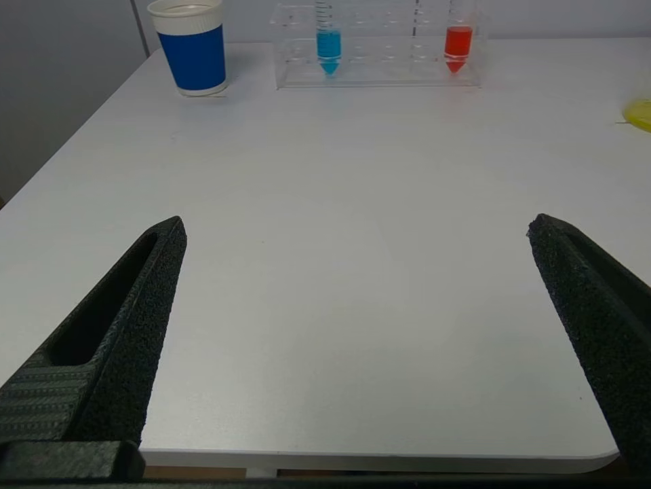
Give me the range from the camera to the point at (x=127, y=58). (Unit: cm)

71.4 centimeters

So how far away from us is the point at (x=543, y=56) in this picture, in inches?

23.0 inches

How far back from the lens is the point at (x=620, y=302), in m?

0.086 meters

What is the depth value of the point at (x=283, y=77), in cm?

53.3 centimeters

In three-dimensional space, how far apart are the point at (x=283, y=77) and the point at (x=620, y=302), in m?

0.509 meters

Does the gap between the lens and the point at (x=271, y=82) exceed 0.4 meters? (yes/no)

yes

